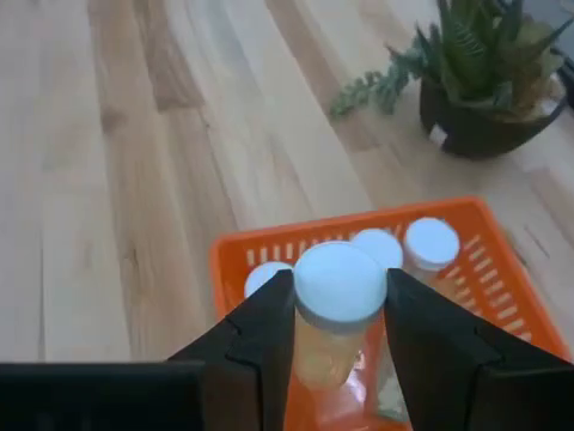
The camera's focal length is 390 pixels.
The distance between the lens and the white-capped pill bottle at (x=337, y=309) is 10.2 cm.
Straight-line distance, the white-capped pill bottle at (x=337, y=309) to the spot at (x=337, y=40): 34.6 cm.
The z-distance from the camera to the spot at (x=325, y=196) is 28.1 cm.
Seen from the camera, the spot at (x=145, y=271) lies at a depth of 24.4 cm.
Measured from the camera, the farther of the spot at (x=337, y=40) and the spot at (x=426, y=310) is the spot at (x=337, y=40).
The direct distance between the spot at (x=319, y=353) and the spot at (x=468, y=22) works out to 21.1 cm.
The segment joining the spot at (x=145, y=271) and the spot at (x=426, y=310) has a length of 20.5 cm.
Seen from the camera, the spot at (x=319, y=353) lies at a depth of 12.4 cm.
